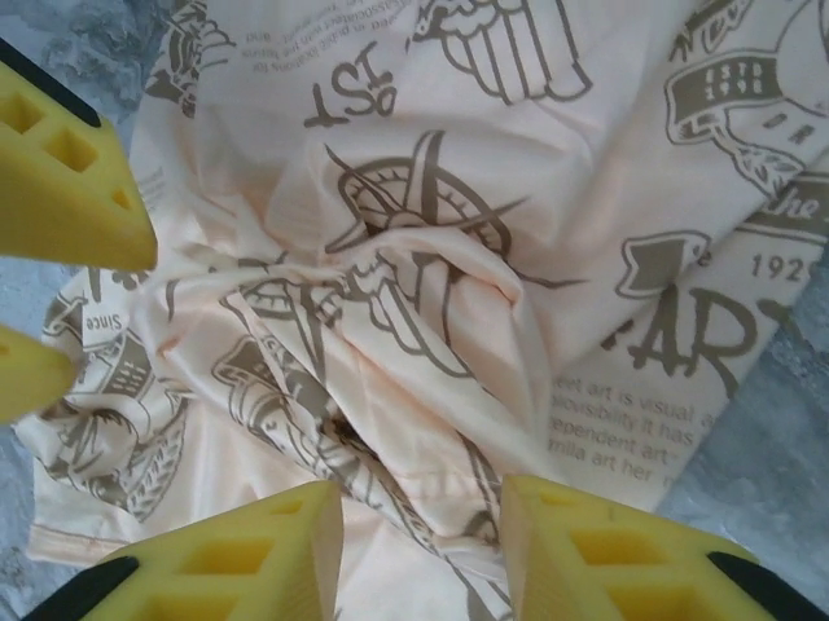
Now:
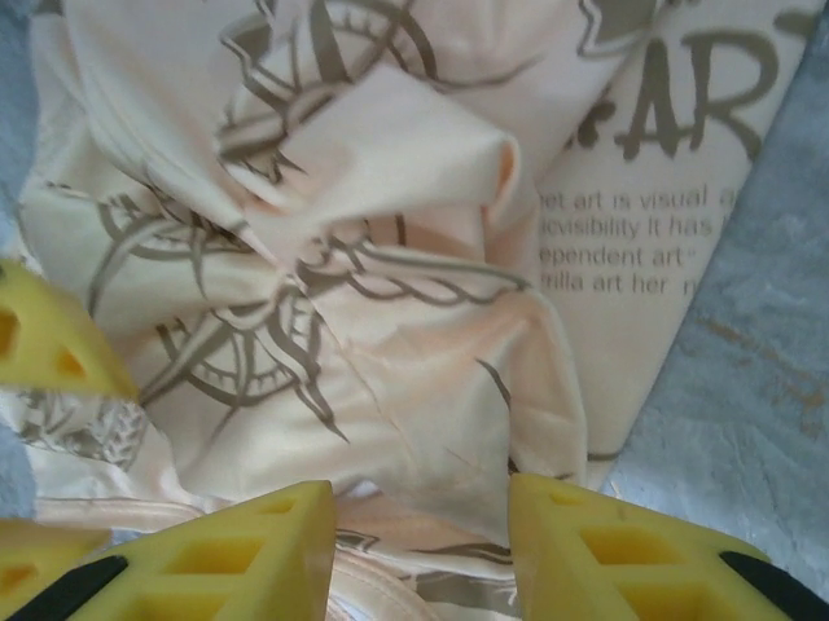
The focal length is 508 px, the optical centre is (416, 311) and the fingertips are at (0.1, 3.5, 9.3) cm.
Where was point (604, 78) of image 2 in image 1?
[630, 312]
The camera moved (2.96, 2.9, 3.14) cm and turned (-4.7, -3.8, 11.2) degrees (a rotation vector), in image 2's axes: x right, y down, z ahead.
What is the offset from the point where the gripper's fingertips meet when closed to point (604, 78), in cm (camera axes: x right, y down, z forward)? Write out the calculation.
Same point in image 1: (630, 312)
Lens distortion: small
Without the rotation = (630, 312) rotated by (4.7, 3.8, -11.2) degrees = (664, 223)
Disparity in y = 223 - 78 = 145 px
Pixels from centre = 223 - 311 = -88 px
Depth = (focal length * move down - pixels from centre * move ahead) / disparity = (508 * 2.9 - (-88) * 3.14) / 145 = (1473.2 - (-276.32)) / 145 = 1749.52 / 145 = 12.1 cm
Right of the camera = (x - centre x) * depth / focal length = (604 - 416) * 12.1 / 508 = 4.5 cm
Down from the camera = (y - centre y) * depth / focal length = (78 - 311) * 12.1 / 508 = -5.5 cm
From the fingertips = (right, down, depth) - fingertips = (4.5, -5.5, 12.1) - (0.1, 3.5, 9.3) = (4.4, -9.0, 2.8) cm
Would the fingertips close on that exact spot? no
